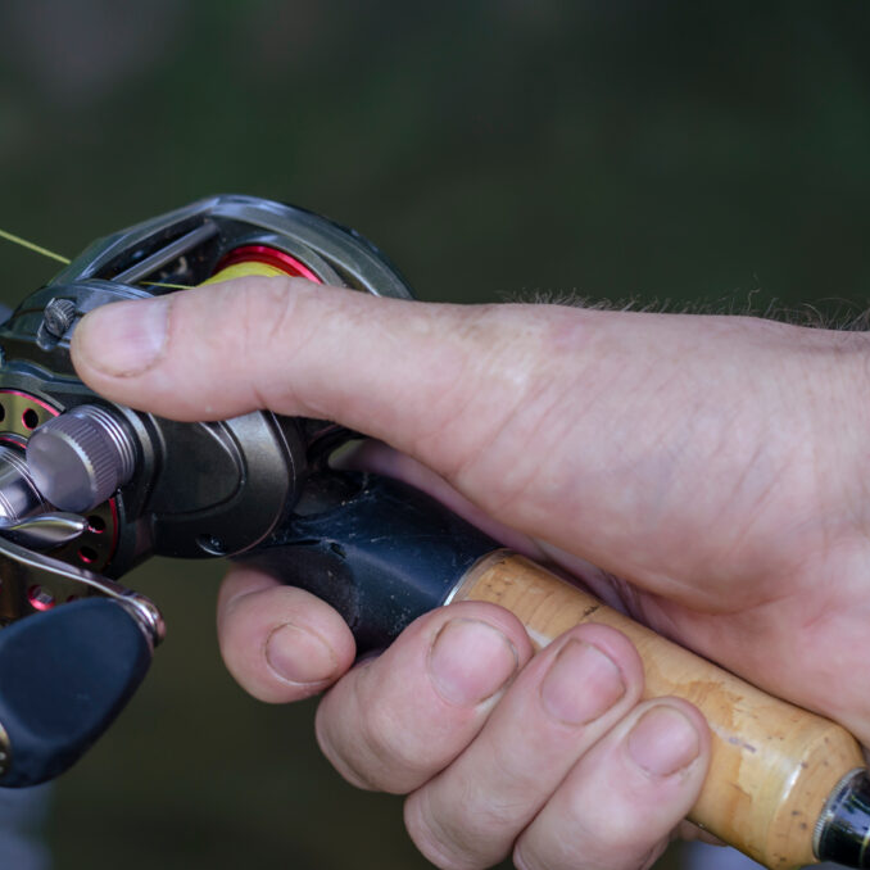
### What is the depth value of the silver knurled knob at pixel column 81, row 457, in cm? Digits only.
28.6

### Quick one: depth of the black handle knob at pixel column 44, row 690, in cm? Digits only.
25.5

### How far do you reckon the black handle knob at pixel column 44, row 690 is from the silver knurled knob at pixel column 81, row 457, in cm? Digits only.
4.4

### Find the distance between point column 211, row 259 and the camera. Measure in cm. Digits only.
33.2

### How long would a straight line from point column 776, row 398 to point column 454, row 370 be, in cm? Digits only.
5.5

